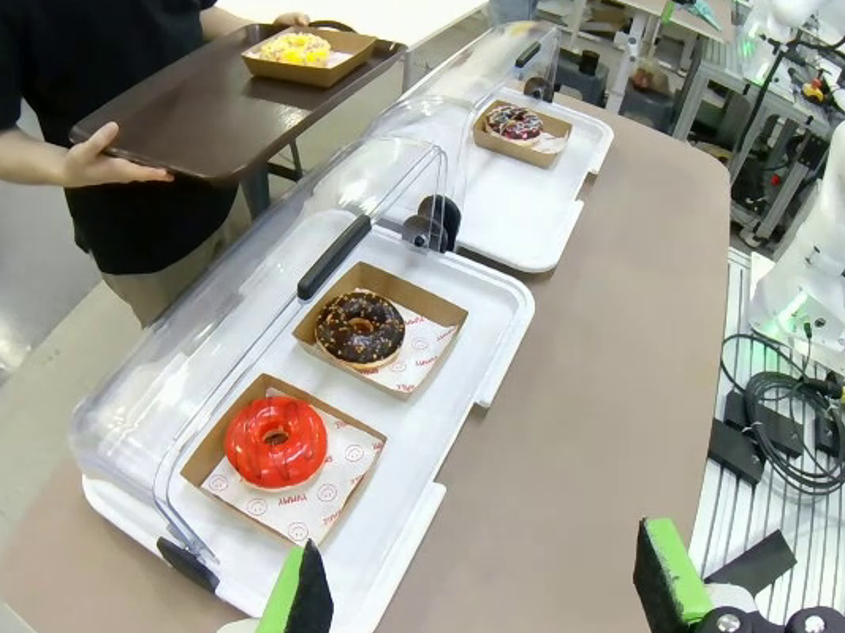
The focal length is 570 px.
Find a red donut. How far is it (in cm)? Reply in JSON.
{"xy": [277, 440], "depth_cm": 50.6}
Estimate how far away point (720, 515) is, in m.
0.71
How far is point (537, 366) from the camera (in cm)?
62.7
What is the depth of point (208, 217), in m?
0.83
